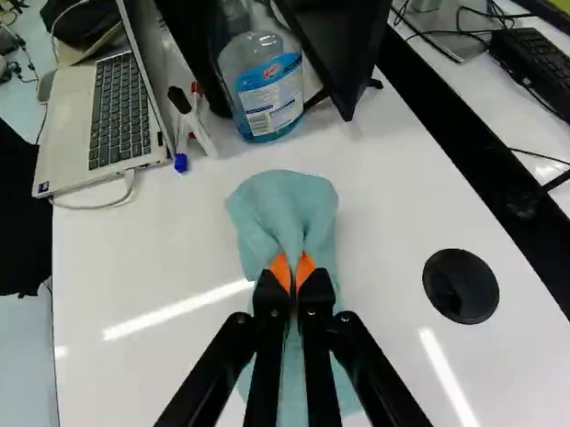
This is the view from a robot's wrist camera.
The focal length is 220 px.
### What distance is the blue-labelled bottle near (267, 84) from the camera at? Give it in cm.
Roughly 28.1 cm.

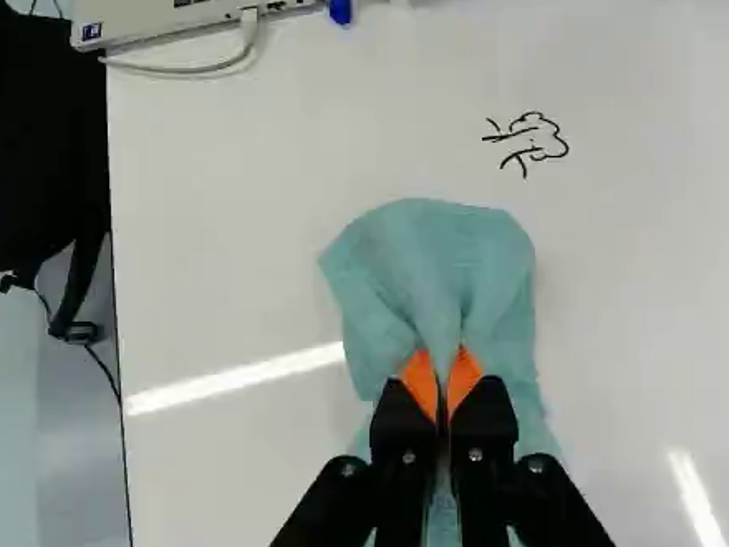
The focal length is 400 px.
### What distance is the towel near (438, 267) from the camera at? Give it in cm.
Roughly 20.2 cm.

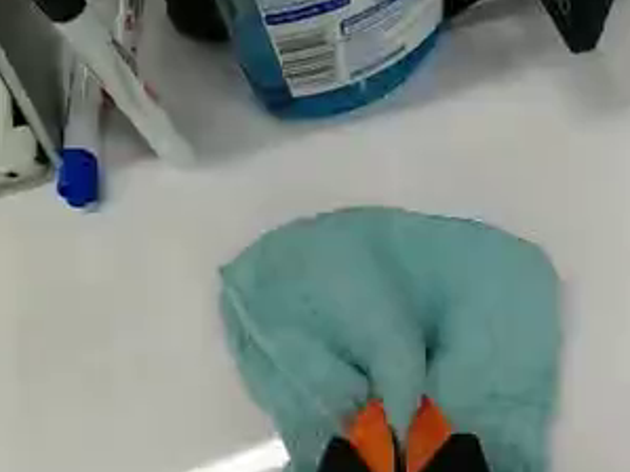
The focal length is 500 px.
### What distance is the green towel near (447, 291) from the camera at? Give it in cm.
Roughly 21.0 cm.

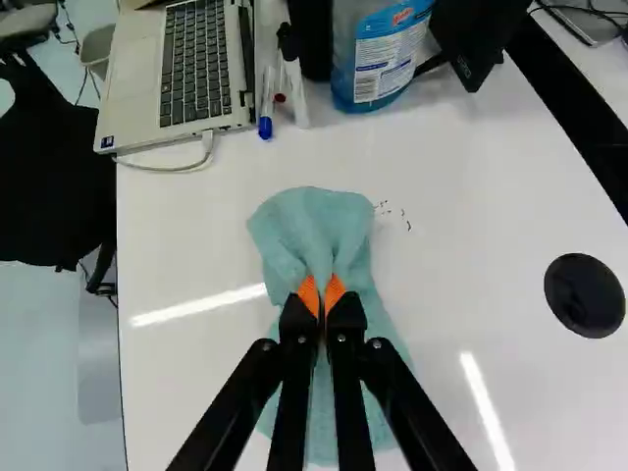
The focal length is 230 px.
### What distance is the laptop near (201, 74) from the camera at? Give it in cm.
Roughly 34.6 cm.

